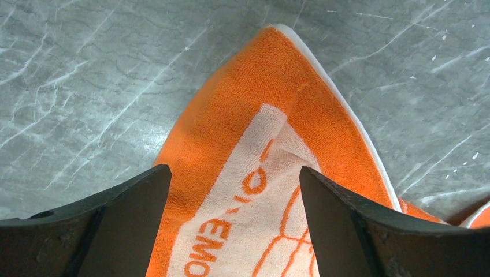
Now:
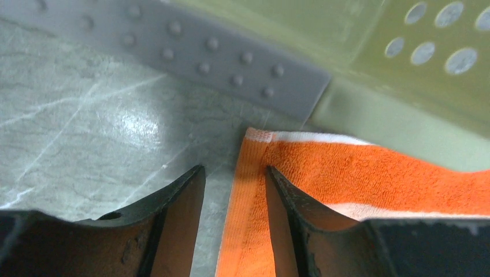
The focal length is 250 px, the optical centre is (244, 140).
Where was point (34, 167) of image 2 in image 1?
[91, 41]
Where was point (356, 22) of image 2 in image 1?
out of view
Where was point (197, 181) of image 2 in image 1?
on the gripper
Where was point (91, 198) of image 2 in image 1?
[127, 75]
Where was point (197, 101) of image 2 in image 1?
out of view
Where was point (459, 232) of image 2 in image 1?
on the gripper
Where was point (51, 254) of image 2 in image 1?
on the gripper
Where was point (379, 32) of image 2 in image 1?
out of view
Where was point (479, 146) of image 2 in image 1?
out of view
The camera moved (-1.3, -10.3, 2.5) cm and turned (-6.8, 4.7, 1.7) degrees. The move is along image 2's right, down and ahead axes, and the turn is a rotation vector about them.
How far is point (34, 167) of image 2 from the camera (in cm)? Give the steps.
In image 1: (91, 41)
Lens distortion: small
Corrected for the turn = (91, 41) rotated by (6.8, -4.7, -1.7) degrees = (47, 3)
Shift in y = 3 - 167 = -164 px
Pixels from centre = 3 - 140 = -137 px
Depth = (focal length * move down - pixels from centre * move ahead) / shift = (250 * (-10.3) - (-137) * 2.5) / (-164) = (-2575 - (-342.5)) / (-164) = -2232.5 / (-164) = 13.6 cm
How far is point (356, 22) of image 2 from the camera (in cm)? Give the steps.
In image 1: out of view, so can't triangulate
Depth: about 12.5 cm
